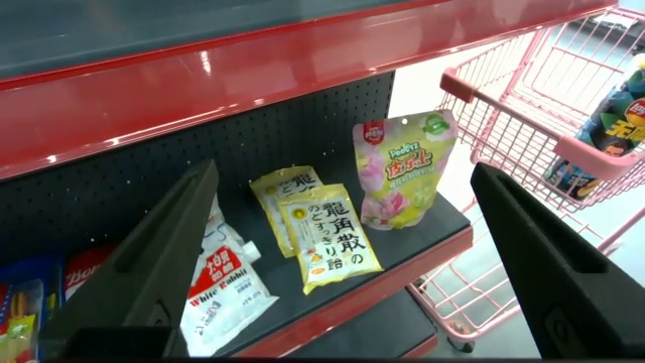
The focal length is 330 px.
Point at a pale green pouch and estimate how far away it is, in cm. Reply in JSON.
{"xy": [404, 172], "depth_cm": 53.7}
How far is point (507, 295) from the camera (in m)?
1.058
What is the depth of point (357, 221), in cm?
58.9
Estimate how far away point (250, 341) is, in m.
0.466
